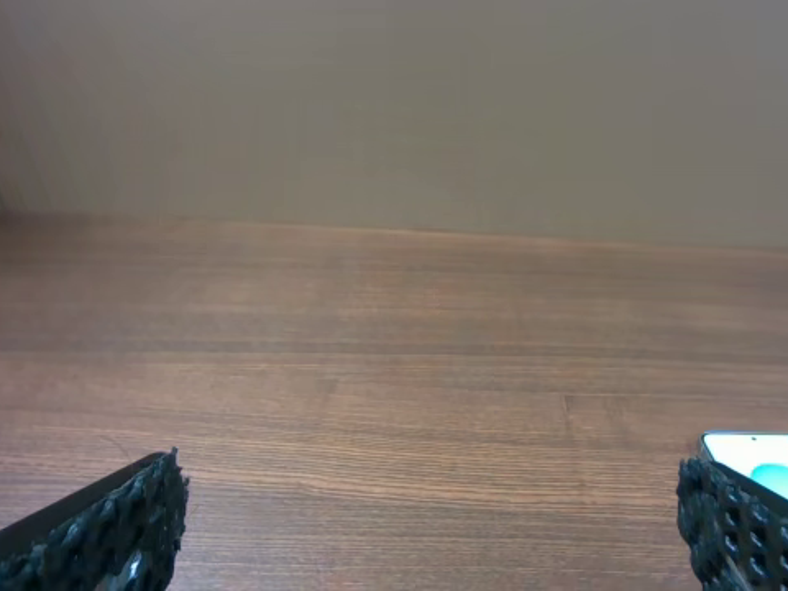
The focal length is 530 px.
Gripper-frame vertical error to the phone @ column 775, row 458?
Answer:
16.1 centimetres down
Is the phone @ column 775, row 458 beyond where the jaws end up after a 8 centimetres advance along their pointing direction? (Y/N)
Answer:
Y
